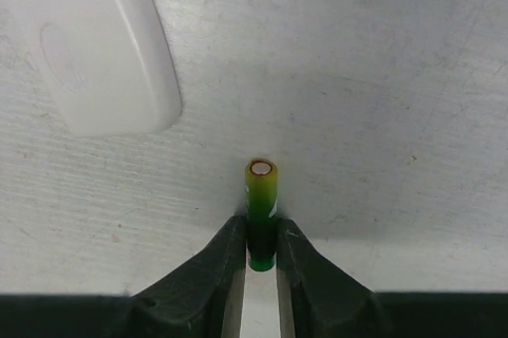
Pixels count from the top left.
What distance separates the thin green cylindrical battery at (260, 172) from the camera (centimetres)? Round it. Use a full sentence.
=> The estimated depth of the thin green cylindrical battery from the camera is 13 cm.
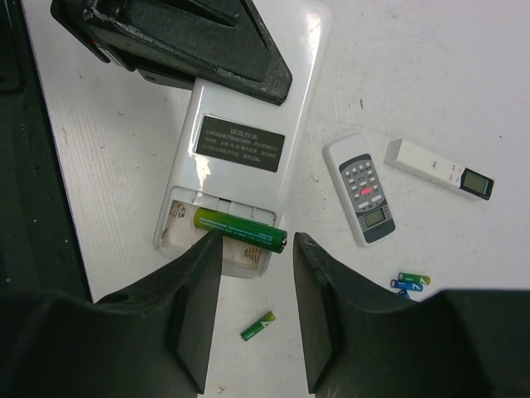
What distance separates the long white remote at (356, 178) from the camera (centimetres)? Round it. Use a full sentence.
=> The estimated depth of the long white remote at (356, 178) from the camera is 38 cm.
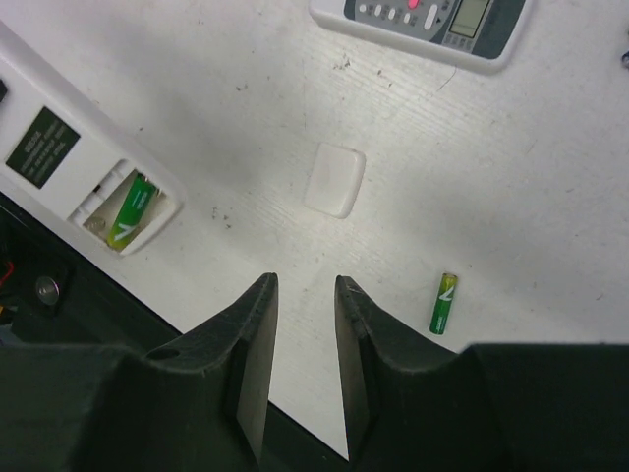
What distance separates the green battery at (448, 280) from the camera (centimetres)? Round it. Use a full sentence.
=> The estimated depth of the green battery at (448, 280) from the camera is 26 cm.
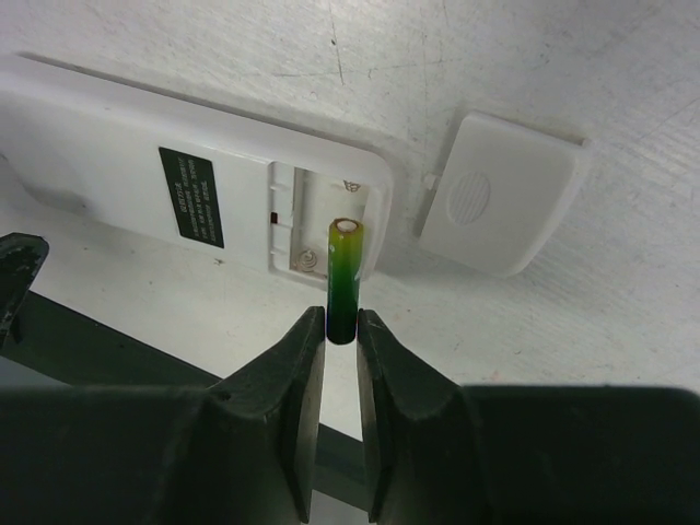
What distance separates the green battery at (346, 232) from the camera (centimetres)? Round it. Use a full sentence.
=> The estimated depth of the green battery from the camera is 12 cm.
